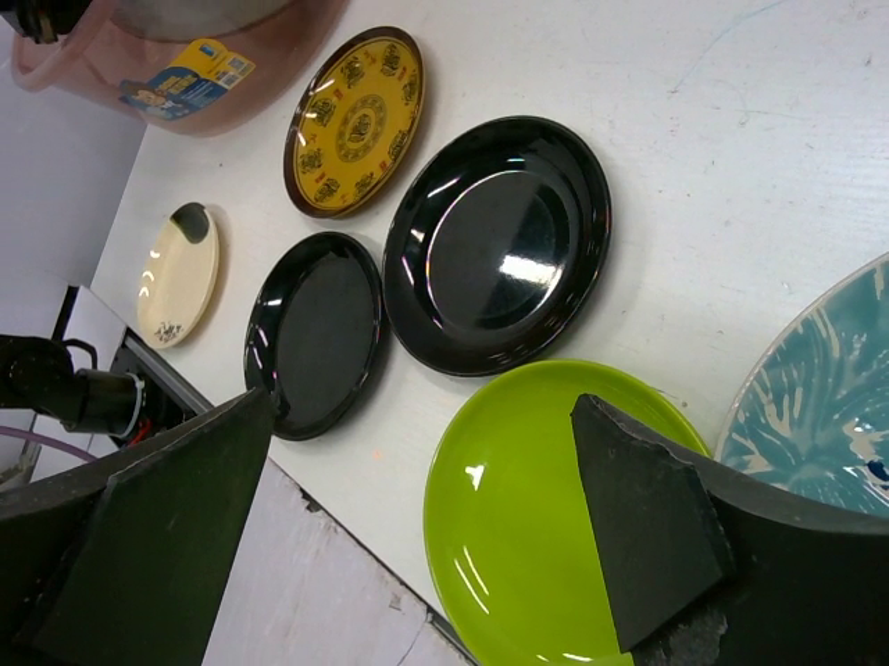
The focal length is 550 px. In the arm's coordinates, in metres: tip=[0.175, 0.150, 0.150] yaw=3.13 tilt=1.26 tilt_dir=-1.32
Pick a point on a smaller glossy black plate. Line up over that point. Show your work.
Smaller glossy black plate: pixel (316, 319)
Spot straight below the gripper: (615, 441)
Offset right in the image ≈ -0.214 m
Offset up in the image ≈ 0.099 m
Image right, in the arm's axes = (cos(yaw), sin(yaw)) = (cos(3.13), sin(3.13)) = (-1.000, 0.012)
Image up, in the arm's axes = (-sin(yaw), cos(yaw)) = (-0.012, -1.000)
Move = offset right · image right + offset up · image up = -0.214 · (-1.000, 0.012) + 0.099 · (-0.012, -1.000) = (0.213, -0.102) m
New position = tip + move = (0.175, 0.150) + (0.213, -0.102) = (0.388, 0.048) m
Distance to move = √(0.213² + (-0.102)²) = 0.236 m
Already lined up (within 0.02 m)? 0.236 ≥ 0.02, so no
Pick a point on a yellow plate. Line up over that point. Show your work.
Yellow plate: pixel (356, 117)
Spot straight below the gripper: (615, 441)
Offset right in the image ≈ -0.183 m
Offset up in the image ≈ 0.259 m
Image right, in the arm's axes = (cos(yaw), sin(yaw)) = (cos(3.13), sin(3.13)) = (-1.000, 0.012)
Image up, in the arm's axes = (-sin(yaw), cos(yaw)) = (-0.012, -1.000)
Move = offset right · image right + offset up · image up = -0.183 · (-1.000, 0.012) + 0.259 · (-0.012, -1.000) = (0.180, -0.261) m
New position = tip + move = (0.175, 0.150) + (0.180, -0.261) = (0.355, -0.111) m
Distance to move = √(0.180² + (-0.261)²) = 0.317 m
Already lined up (within 0.02 m)? 0.317 ≥ 0.02, so no
